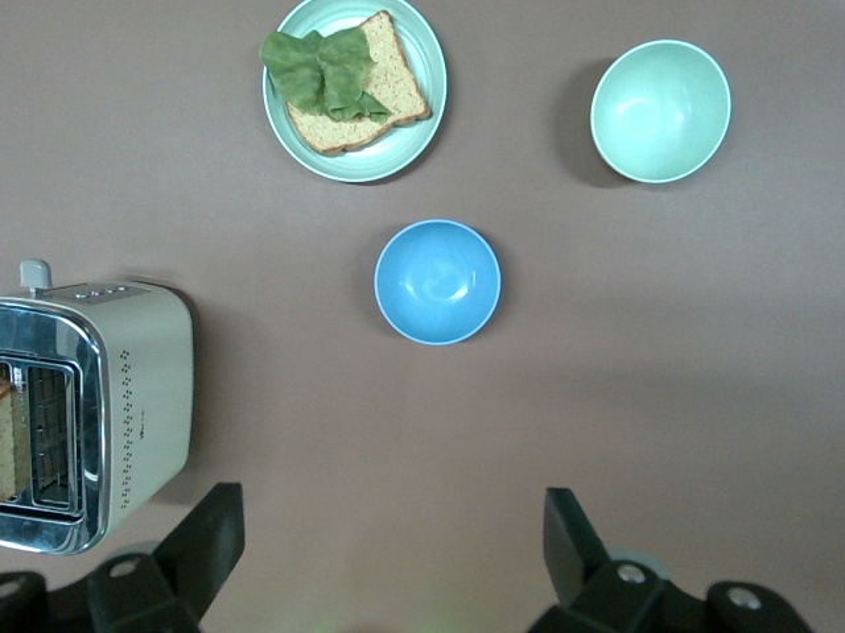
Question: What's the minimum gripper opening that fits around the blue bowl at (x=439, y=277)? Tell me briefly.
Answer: The width across the blue bowl at (x=439, y=277) works out to 5.3 in.

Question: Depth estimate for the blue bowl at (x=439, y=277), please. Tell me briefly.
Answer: From the viewpoint of this photo, the blue bowl at (x=439, y=277) is 23.1 in away.

